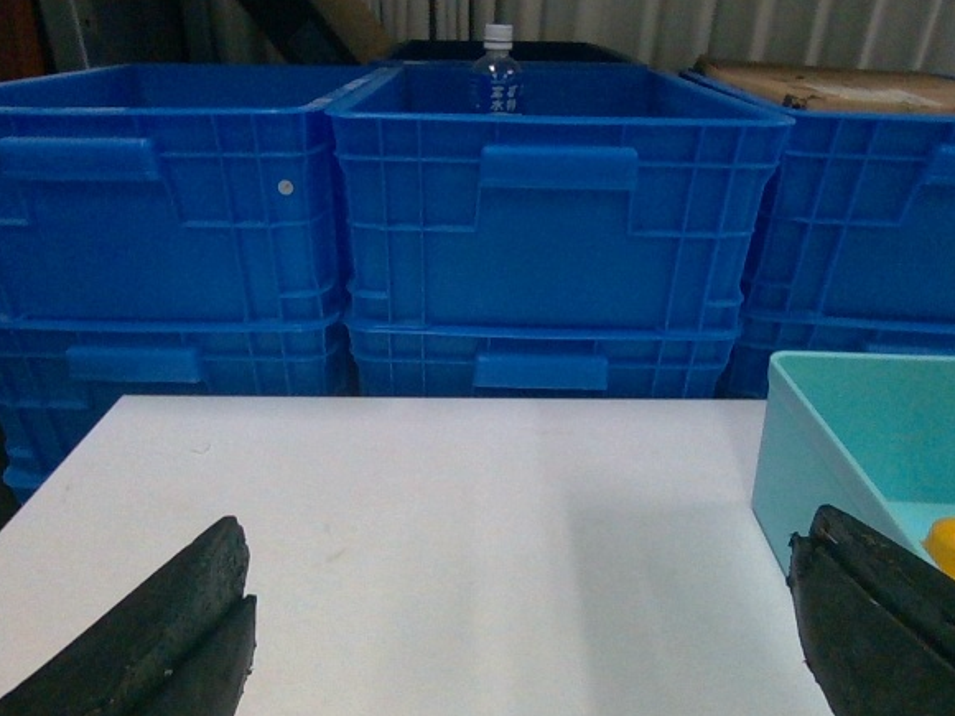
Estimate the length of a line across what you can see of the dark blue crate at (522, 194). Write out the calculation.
Physical span ≈ 29.3 cm
Endpoints: (348, 192), (760, 199)
Span in the image = sqrt((760 - 348)^2 + (199 - 192)^2) = 412 px
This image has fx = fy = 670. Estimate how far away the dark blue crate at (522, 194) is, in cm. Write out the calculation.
Depth = focal length * physical span / span in the image = 670 * 29.3 / 412 = 47.6 cm
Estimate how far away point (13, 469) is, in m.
0.598
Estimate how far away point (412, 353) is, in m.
0.537
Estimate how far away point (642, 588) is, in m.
0.364
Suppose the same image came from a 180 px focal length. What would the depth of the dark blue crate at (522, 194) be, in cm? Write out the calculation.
Depth = focal length * physical span / span in the image = 180 * 29.3 / 412 = 12.8 cm
